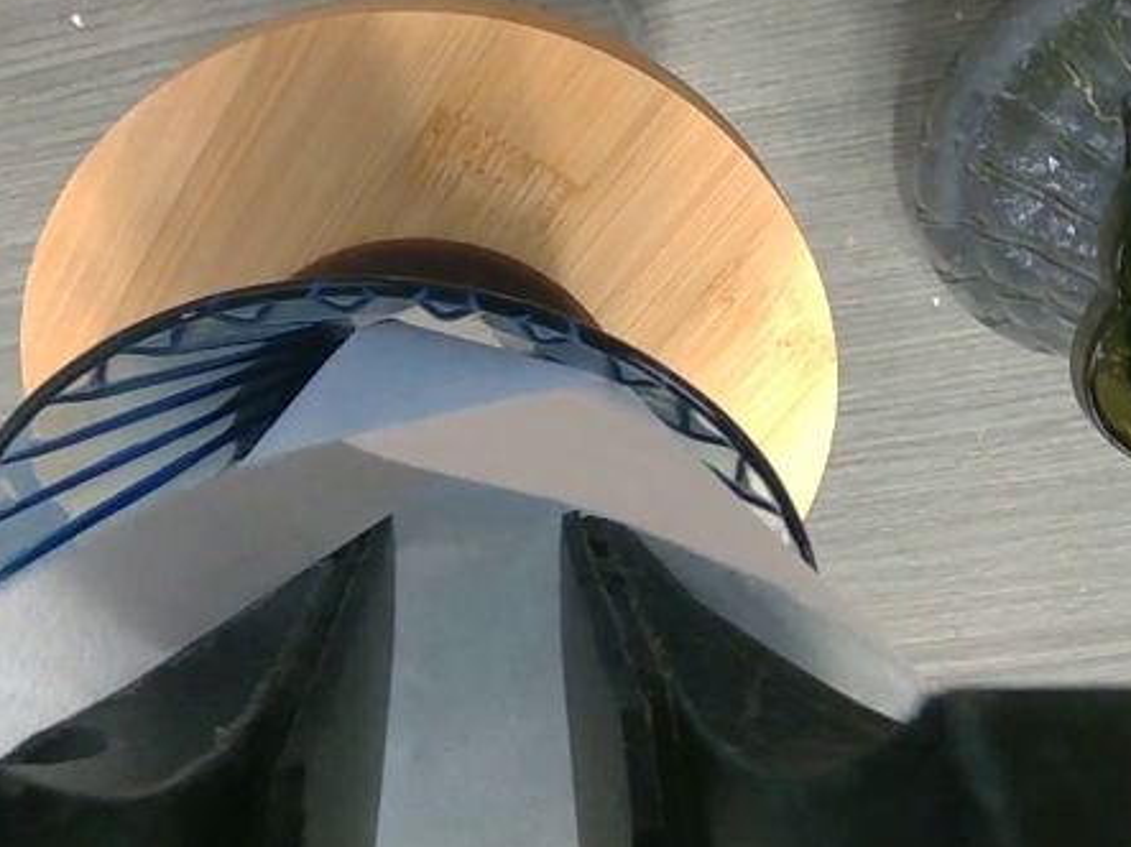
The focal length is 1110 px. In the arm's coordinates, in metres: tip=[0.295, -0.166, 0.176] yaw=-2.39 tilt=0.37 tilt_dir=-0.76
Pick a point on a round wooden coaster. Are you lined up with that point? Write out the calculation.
Round wooden coaster: pixel (404, 118)
Where the gripper would land: (481, 526)
Offset right in the image ~ -0.010 m
Offset up in the image ~ 0.051 m
Image right, in the arm's axes = (cos(yaw), sin(yaw)) = (cos(-2.39), sin(-2.39)) = (-0.731, -0.683)
Image up, in the arm's axes = (-sin(yaw), cos(yaw)) = (0.683, -0.731)
Move = offset right * image right + offset up * image up = -0.010 * (-0.731, -0.683) + 0.051 * (0.683, -0.731) = (0.042, -0.030) m
Target = tip + move = (0.295, -0.166) + (0.042, -0.030) = (0.337, -0.196) m
Length of the move = sqrt(0.042**2 + (-0.030)**2) = 0.052 m
Lined up (within 0.02 m)? 0.052 >= 0.02, so no
